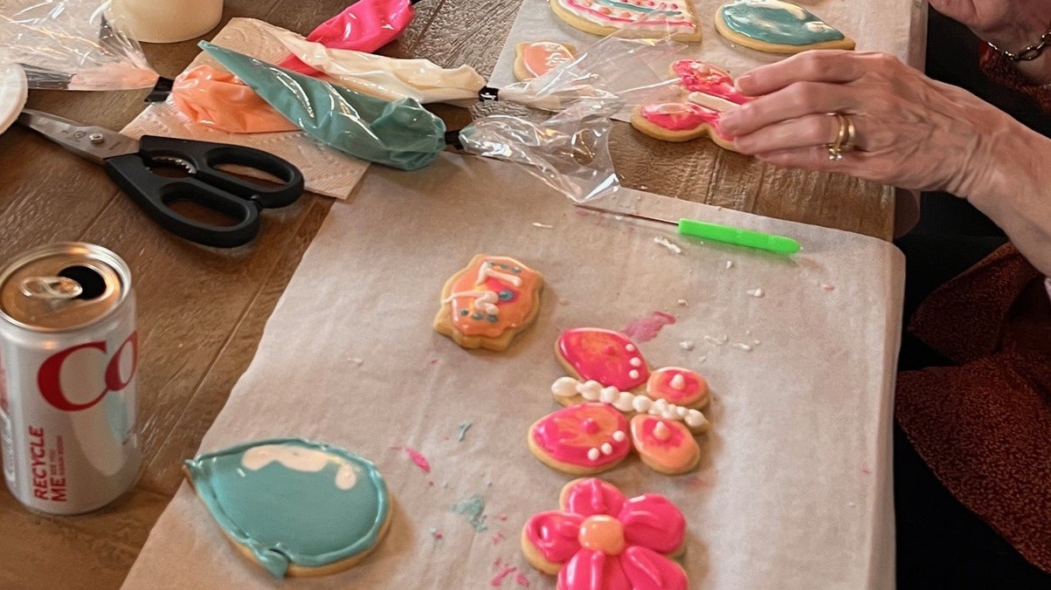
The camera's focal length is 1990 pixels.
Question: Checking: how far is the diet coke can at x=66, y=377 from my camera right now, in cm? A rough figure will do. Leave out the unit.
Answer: 83

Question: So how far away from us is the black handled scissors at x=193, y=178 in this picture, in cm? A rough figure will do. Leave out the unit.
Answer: 106

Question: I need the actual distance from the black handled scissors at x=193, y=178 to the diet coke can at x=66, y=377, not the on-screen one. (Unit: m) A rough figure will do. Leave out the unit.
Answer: 0.24

